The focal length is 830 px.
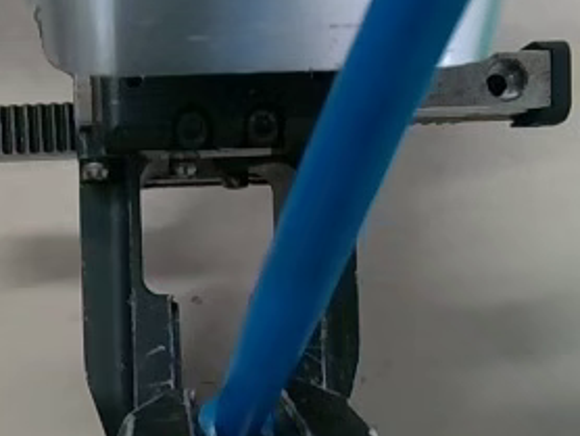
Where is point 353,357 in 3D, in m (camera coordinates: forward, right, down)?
(0.131, 0.010, 0.022)

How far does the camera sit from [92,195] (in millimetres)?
123

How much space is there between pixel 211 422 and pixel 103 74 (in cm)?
4.0

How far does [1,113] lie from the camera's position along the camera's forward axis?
13.9cm

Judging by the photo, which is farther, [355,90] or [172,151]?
[172,151]

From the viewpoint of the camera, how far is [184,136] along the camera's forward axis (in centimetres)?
11.8

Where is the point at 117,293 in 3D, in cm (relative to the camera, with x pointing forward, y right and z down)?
(12.1, -2.6, 1.1)

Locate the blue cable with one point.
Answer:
(393, 132)

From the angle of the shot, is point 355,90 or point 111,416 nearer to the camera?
point 355,90

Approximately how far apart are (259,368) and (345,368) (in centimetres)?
5.5

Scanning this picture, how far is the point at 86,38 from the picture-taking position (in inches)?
3.51

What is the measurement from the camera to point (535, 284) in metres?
0.192

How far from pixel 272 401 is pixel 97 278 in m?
0.053

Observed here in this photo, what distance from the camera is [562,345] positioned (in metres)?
0.182

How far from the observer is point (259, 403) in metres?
0.077

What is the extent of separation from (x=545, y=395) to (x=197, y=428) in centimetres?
11.4

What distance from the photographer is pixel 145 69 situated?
9.1cm

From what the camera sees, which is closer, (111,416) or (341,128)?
(341,128)
